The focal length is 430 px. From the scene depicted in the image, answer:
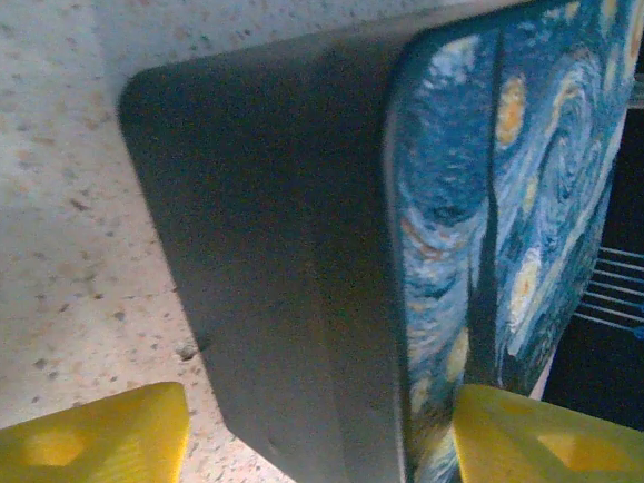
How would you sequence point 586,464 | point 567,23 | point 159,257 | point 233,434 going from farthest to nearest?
point 233,434 → point 159,257 → point 567,23 → point 586,464

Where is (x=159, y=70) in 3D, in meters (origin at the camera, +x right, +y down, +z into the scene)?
(-0.036, -0.038, 0.094)

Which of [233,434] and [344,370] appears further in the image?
[233,434]

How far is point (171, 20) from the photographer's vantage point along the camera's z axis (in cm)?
10.4

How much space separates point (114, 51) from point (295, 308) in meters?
0.071

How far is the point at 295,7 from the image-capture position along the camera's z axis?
13.2 cm

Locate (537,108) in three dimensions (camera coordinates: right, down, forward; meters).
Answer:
(0.044, -0.027, 0.088)

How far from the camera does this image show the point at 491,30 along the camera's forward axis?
2.55 inches

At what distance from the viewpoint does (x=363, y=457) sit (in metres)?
0.085

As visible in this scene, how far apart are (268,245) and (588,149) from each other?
0.114 meters

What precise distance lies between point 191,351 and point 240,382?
0.079 feet

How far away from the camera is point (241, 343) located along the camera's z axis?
0.102 meters

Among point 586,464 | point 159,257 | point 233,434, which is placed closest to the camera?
point 586,464

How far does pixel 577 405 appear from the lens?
0.661 m

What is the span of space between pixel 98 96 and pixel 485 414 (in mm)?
103

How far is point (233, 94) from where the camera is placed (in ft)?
0.223

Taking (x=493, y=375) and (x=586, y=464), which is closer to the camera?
(x=586, y=464)

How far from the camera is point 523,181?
0.303ft

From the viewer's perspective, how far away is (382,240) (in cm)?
5.7

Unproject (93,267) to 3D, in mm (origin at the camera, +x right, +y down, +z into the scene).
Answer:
(-55, 6, 102)

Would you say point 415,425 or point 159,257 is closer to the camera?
point 415,425

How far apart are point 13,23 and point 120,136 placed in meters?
0.028

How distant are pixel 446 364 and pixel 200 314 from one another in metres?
0.064
